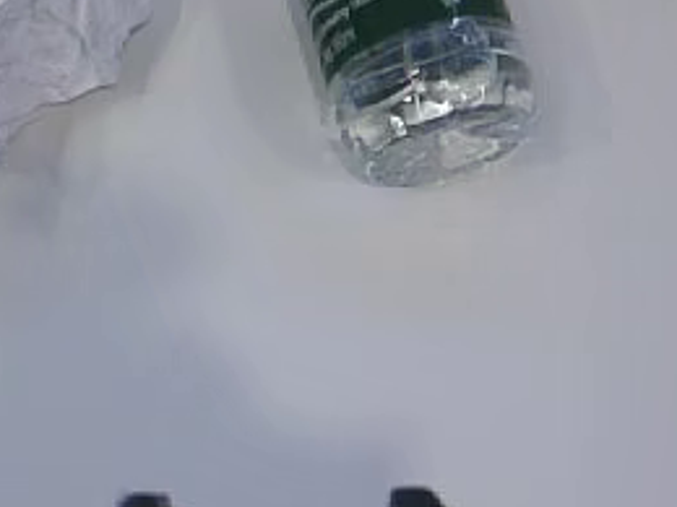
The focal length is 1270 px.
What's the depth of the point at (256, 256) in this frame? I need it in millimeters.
~408 mm
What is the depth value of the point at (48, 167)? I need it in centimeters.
~41.0 cm
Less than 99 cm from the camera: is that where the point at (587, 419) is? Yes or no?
Yes
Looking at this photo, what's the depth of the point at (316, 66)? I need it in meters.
~0.406 m
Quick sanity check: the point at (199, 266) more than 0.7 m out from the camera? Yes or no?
No
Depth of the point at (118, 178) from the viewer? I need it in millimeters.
~412 mm
